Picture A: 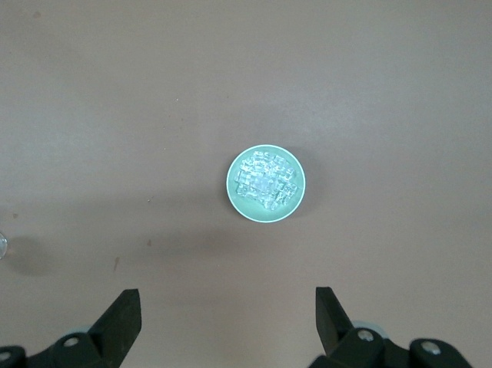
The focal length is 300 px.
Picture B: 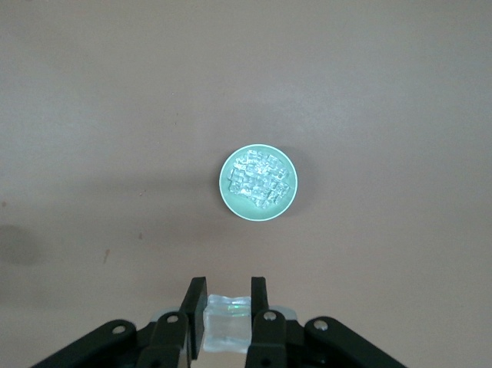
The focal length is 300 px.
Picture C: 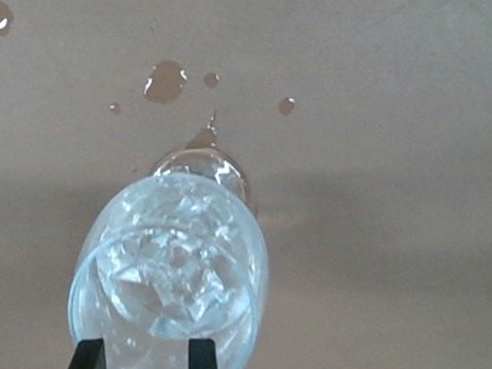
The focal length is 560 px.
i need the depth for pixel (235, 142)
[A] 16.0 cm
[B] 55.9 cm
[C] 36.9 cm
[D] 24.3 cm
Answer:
C
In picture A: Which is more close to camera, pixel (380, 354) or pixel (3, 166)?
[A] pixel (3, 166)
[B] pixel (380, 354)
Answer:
B
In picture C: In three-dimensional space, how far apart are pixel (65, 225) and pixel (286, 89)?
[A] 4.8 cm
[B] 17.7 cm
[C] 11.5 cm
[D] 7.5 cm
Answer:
B
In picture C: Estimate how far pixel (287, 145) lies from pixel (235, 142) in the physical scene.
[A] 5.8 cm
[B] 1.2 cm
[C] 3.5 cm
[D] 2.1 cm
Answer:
C
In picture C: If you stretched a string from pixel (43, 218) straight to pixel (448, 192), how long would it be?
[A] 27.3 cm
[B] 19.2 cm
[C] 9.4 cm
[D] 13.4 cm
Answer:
A
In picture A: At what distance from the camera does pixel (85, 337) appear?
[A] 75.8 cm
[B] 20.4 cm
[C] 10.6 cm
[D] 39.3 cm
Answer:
C
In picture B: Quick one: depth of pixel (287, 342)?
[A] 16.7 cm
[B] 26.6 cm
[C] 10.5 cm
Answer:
C
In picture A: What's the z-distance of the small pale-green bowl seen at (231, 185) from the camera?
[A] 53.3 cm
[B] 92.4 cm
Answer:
A
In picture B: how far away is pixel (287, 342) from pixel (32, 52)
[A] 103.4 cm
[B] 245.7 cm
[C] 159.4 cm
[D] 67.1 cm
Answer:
D
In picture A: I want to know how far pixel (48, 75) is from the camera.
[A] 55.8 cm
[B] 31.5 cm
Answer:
A
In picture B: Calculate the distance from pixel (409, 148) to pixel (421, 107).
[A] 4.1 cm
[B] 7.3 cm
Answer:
B
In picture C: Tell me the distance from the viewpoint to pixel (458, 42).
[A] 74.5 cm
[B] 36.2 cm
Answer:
B
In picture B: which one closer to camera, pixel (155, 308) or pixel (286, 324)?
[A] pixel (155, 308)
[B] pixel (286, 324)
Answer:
B
